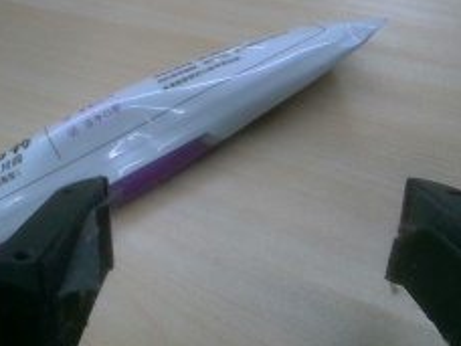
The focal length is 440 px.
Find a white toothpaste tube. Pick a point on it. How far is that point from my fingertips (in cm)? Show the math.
Where the fingertips would meet: at (247, 207), depth ≈ 11.2 cm
White toothpaste tube: at (134, 136), depth ≈ 15.3 cm
Forward = object depth - fingertip depth = 15.3 - 11.2 = 4.1 cm
Right of the fingertips ≈ -3.6 cm
Down from the fingertips ≈ -2.2 cm
Distance = √(forward² + right² + down²) = √(4.1² + (-3.6)² + (-2.2)²) = 5.9 cm
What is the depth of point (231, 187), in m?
0.161
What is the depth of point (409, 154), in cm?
15.4
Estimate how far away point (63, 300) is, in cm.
7.3
